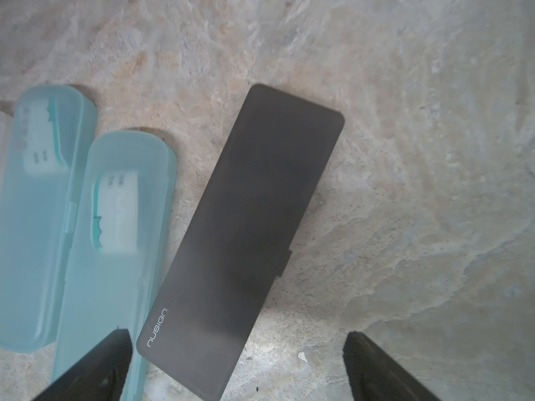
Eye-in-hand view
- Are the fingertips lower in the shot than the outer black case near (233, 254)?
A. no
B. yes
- B.
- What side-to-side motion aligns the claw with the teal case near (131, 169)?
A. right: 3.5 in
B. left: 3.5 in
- B.
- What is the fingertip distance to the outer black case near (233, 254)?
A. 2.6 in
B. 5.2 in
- A.
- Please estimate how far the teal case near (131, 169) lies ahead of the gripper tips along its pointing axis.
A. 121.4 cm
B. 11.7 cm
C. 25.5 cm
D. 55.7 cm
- B.
